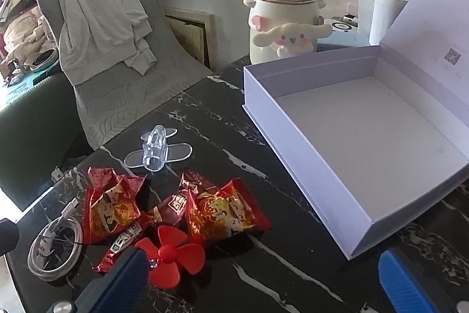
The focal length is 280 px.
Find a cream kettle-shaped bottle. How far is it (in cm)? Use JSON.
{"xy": [286, 25], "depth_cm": 29.9}
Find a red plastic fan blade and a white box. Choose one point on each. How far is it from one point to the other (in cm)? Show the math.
Red plastic fan blade: at (192, 254), depth ≈ 19.4 cm
White box: at (376, 131), depth ≈ 31.1 cm
Gap across the image ≈ 21.8 cm
Depth gap = 31.1 - 19.4 = 11.7 cm
Straight-line distance = √(gap across the image² + depth gap²) = √(21.8² + 11.7²) = 24.7 cm
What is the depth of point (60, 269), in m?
0.185
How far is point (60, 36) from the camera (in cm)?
58.7
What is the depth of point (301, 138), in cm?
22.6
